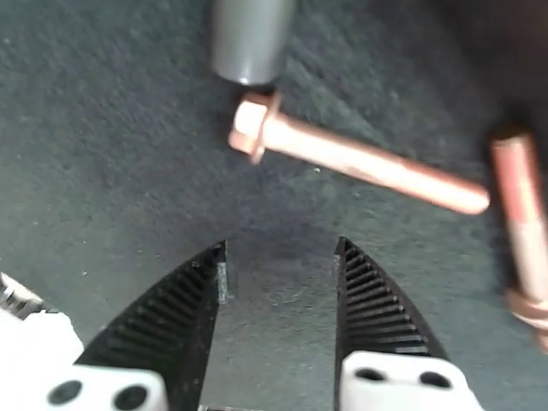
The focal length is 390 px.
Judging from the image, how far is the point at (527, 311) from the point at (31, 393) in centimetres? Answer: Around 13.4 centimetres
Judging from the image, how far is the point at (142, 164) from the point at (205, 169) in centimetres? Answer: Around 2.4 centimetres
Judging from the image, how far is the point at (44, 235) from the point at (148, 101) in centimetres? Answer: Around 10.5 centimetres
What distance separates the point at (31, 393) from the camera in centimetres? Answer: Around 7.0 centimetres
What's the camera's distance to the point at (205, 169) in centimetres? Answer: Around 13.1 centimetres
